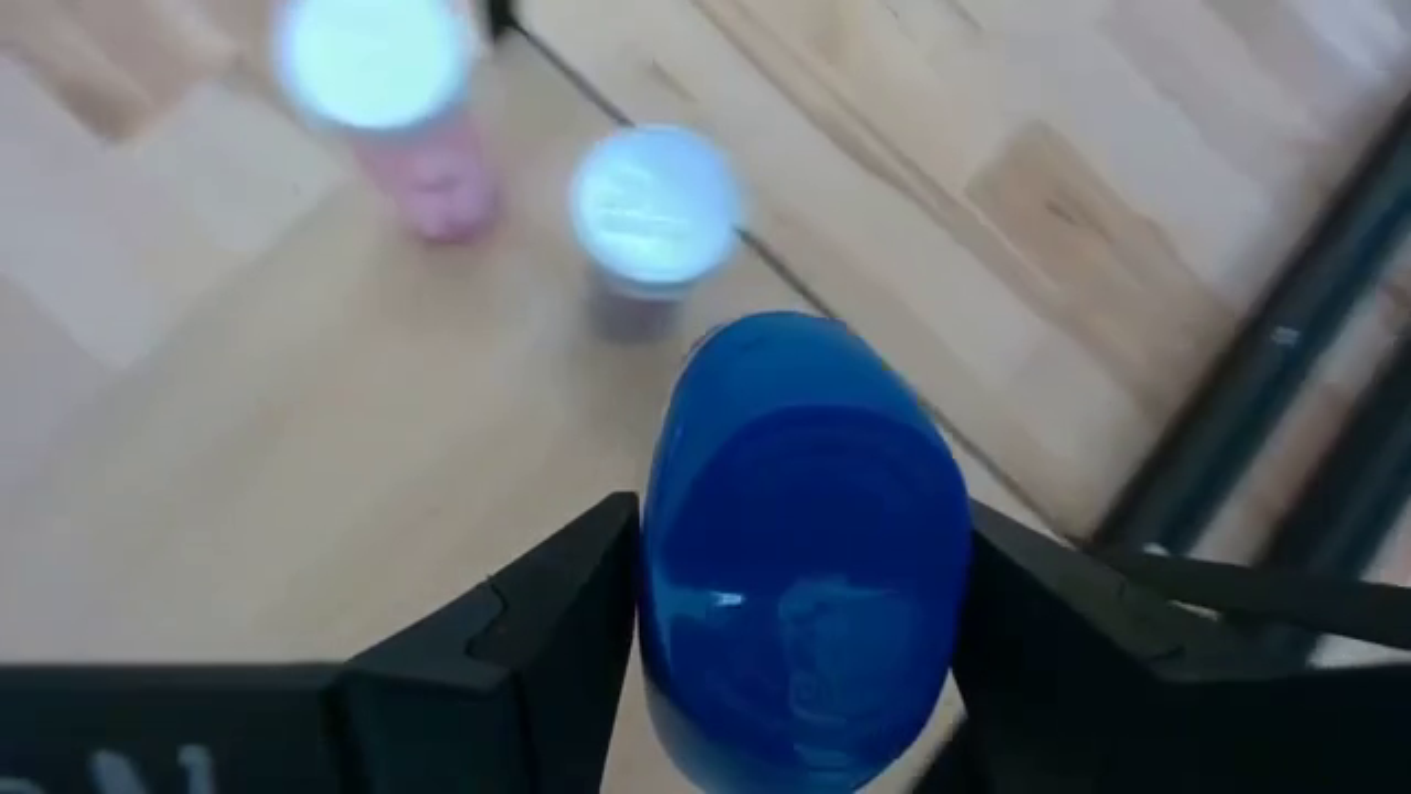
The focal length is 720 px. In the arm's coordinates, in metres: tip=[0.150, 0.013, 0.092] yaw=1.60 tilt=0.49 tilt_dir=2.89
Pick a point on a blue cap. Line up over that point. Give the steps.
Blue cap: at (805, 521)
Where the gripper would land: (786, 522)
Error right in the image ≈ -0.006 m (measured in the arm's xy plane; from this camera angle, the point appears right of the landing spot)
Error up in the image ≈ 0.002 m
Image right, in the arm's axes = (cos(yaw), sin(yaw)) = (cos(1.60), sin(1.60)) = (-0.029, 1.000)
Image up, in the arm's axes = (-sin(yaw), cos(yaw)) = (-1.000, -0.029)
Move = error right × image right + error up × image up = -0.006 × (-0.029, 1.000) + 0.002 × (-1.000, -0.029) = (-0.002, -0.006) m
Goal = tip + move = (0.150, 0.013) + (-0.002, -0.006) = (0.148, 0.007) m
Length of the move = √((-0.002)² + (-0.006)²) = 0.006 m
Lined up to begin with (within 0.02 m)? 0.006 < 0.02, so yes
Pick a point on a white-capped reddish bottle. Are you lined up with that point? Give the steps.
White-capped reddish bottle: at (375, 56)
Where the gripper would land: (786, 522)
Error right in the image ≈ -0.063 m
Error up in the image ≈ 0.070 m
Image right, in the arm's axes = (cos(yaw), sin(yaw)) = (cos(1.60), sin(1.60)) = (-0.029, 1.000)
Image up, in the arm's axes = (-sin(yaw), cos(yaw)) = (-1.000, -0.029)
Move = error right × image right + error up × image up = -0.063 × (-0.029, 1.000) + 0.070 × (-1.000, -0.029) = (-0.068, -0.065) m
Goal = tip + move = (0.150, 0.013) + (-0.068, -0.065) = (0.082, -0.052) m
Length of the move = √((-0.068)² + (-0.065)²) = 0.094 m
Lined up (within 0.02 m)? 0.094 ≥ 0.02, so no
